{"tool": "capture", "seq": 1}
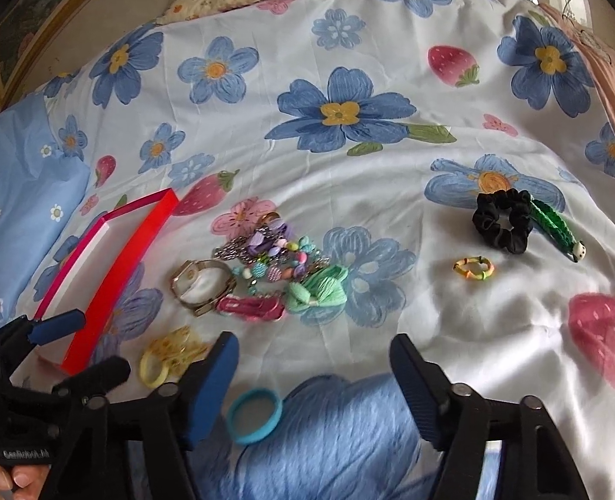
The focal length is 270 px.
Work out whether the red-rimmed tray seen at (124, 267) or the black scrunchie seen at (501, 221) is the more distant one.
The red-rimmed tray

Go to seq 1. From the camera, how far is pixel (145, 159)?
~56 centimetres

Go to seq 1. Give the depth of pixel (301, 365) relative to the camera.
~16 centimetres

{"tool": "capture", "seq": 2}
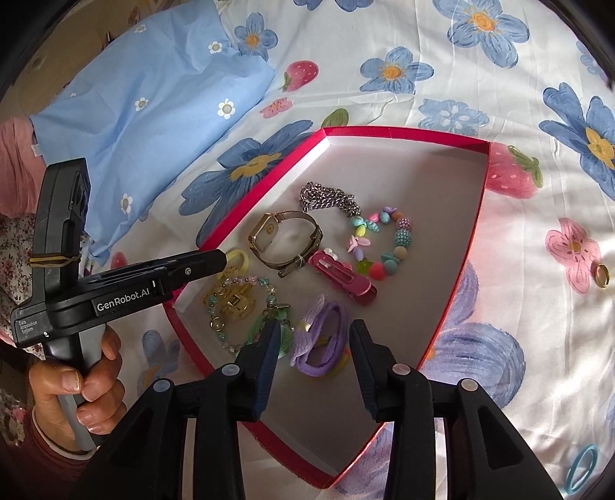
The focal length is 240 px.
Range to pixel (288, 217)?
~22 centimetres

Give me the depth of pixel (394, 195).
~20 centimetres

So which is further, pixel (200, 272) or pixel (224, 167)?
Pixel (224, 167)

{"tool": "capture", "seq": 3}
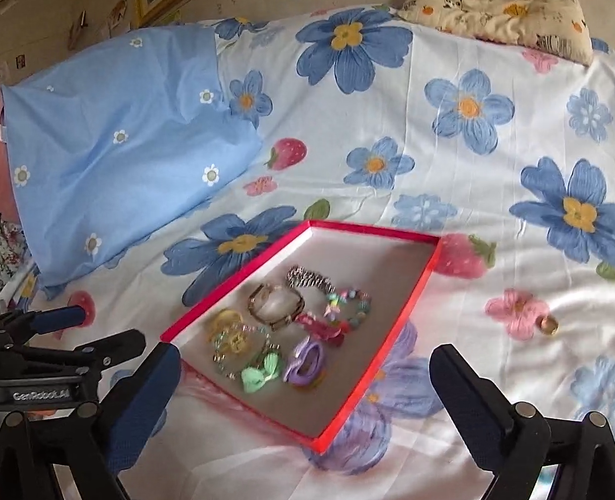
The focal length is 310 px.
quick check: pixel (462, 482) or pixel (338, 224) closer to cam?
Pixel (462, 482)

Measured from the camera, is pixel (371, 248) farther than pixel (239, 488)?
Yes

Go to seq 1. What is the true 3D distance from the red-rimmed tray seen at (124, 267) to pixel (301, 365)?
~24 centimetres

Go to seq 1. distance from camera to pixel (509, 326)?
~14 centimetres

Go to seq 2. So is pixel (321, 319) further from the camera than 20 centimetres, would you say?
No

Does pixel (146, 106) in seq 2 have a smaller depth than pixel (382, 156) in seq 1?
No

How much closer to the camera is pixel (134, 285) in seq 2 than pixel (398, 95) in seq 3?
45 centimetres

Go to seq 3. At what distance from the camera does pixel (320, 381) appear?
~25 centimetres

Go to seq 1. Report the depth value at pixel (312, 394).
~14 centimetres

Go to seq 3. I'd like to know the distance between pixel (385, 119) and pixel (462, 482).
~62 centimetres

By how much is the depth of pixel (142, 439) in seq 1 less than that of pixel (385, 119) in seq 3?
54 centimetres

